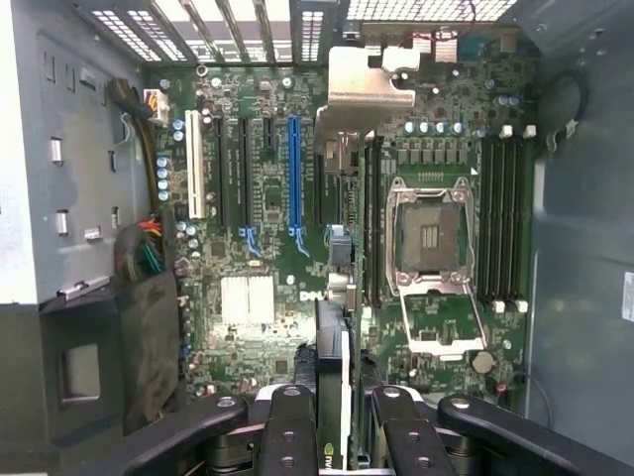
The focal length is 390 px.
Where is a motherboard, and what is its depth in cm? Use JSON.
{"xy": [432, 202], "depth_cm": 33.5}
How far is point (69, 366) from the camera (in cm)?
20.5
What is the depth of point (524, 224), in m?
0.341
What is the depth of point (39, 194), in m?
0.192
